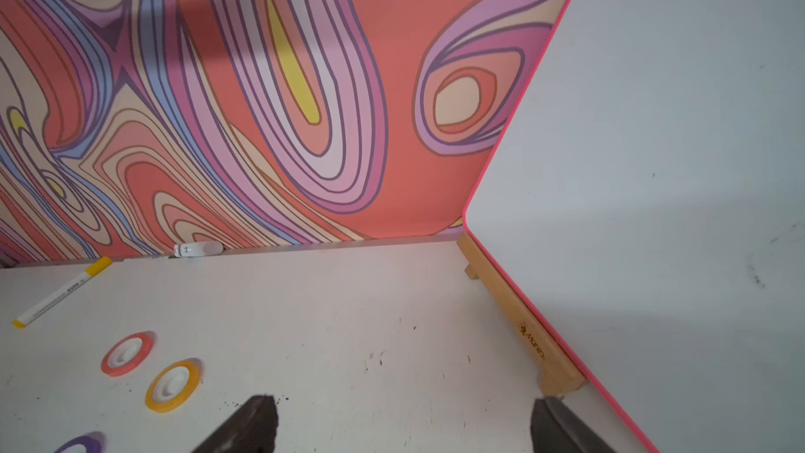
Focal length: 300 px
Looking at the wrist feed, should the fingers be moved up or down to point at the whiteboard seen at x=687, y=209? To line up on the whiteboard seen at x=687, y=209, the camera view shows the gripper should go up.
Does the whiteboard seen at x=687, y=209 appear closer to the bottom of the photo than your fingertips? No.
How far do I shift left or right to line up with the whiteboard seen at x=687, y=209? Seen from the wrist camera, the whiteboard seen at x=687, y=209 is offset from the fingertips by 176 mm to the right.
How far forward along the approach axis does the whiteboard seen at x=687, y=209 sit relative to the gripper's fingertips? Depth-wise, along the approach, the whiteboard seen at x=687, y=209 lies in front of the fingers by 119 mm.
